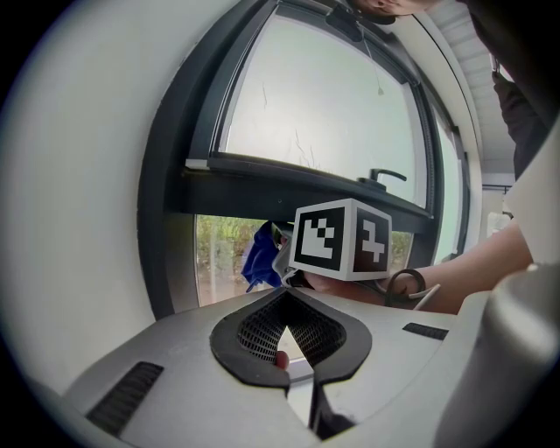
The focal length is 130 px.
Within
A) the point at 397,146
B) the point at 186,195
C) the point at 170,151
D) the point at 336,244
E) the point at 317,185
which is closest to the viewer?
the point at 336,244

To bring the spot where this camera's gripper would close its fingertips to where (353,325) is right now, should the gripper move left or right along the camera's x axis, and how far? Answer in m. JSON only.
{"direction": "right", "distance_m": 0.028}

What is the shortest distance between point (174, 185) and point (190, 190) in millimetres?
30

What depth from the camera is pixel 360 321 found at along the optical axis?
2.21 inches

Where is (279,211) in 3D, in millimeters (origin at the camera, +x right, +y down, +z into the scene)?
(-7, -18, 224)

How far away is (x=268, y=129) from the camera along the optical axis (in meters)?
0.257

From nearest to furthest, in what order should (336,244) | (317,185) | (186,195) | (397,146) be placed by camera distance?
(336,244) < (186,195) < (317,185) < (397,146)

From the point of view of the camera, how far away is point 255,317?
0.069 m

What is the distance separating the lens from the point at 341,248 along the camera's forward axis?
0.296ft

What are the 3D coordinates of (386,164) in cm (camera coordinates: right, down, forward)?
(35.3, -20.0, 36.7)

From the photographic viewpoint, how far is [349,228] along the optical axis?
89 mm

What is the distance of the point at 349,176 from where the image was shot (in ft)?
1.065

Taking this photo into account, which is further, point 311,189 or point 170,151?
point 311,189

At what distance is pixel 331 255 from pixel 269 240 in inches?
6.87

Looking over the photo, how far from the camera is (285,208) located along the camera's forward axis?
0.226 meters

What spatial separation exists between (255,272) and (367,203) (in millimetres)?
300

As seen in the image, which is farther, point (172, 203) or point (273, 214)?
point (273, 214)

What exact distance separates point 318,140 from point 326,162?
59mm

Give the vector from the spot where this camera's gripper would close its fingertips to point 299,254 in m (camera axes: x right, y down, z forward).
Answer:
(0.007, -0.023, 0.011)

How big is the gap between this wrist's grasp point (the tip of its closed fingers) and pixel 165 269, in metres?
0.172

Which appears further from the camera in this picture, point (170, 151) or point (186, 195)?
point (186, 195)

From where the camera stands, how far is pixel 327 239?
102 mm

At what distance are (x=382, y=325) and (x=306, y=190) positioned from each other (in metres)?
0.214

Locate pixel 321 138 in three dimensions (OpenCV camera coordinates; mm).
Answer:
(95, -209, 293)

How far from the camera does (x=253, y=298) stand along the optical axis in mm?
88

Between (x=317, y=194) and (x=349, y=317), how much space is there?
207 mm

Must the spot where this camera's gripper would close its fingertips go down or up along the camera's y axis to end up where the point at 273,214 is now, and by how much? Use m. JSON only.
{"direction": "up", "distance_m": 0.065}
